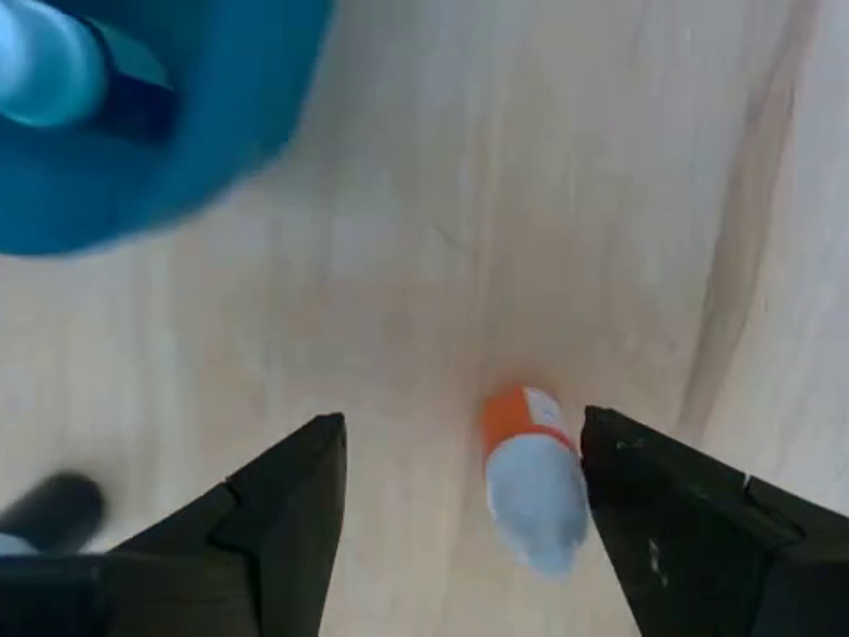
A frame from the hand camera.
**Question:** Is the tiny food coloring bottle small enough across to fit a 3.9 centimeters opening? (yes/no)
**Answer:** Yes.

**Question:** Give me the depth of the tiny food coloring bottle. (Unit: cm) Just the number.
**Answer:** 9.7

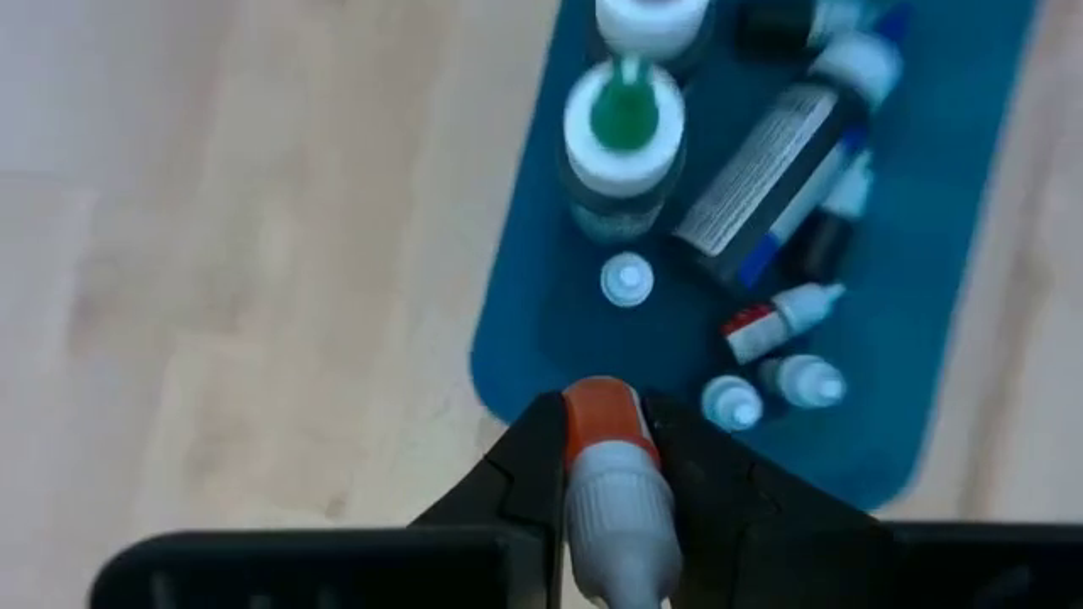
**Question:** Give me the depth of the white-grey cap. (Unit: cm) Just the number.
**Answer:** 7.4

